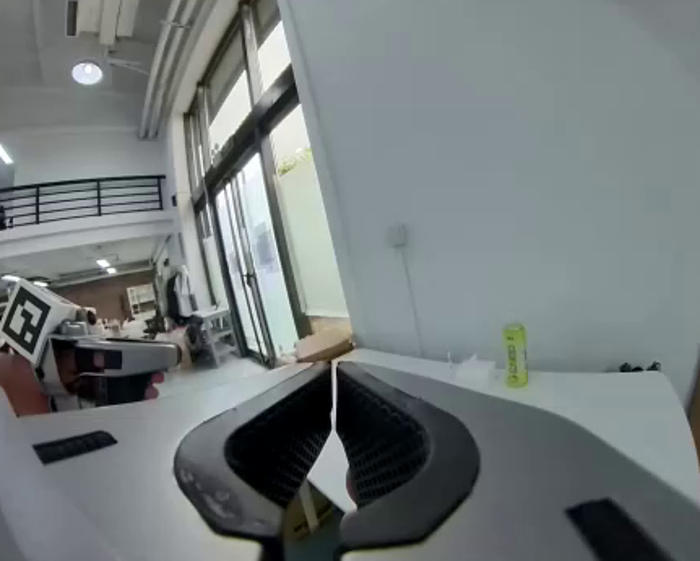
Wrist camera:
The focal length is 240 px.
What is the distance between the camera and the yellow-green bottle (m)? 0.59m.
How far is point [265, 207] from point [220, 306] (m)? 1.96m.
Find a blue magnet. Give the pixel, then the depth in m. No blue magnet in this image.
